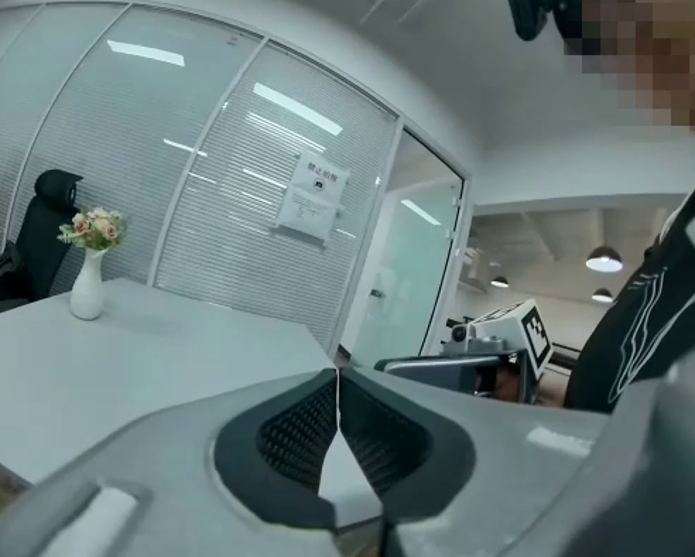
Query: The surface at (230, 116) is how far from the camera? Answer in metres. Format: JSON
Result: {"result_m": 0.908}
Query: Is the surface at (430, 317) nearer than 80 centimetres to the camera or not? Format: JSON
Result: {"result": false}
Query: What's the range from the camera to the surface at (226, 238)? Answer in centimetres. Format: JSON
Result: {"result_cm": 101.4}
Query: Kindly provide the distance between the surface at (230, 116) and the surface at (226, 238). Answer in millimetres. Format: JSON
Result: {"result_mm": 698}
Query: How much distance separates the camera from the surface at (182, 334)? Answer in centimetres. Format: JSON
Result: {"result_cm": 59.0}
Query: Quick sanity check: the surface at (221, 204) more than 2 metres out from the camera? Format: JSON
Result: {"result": false}
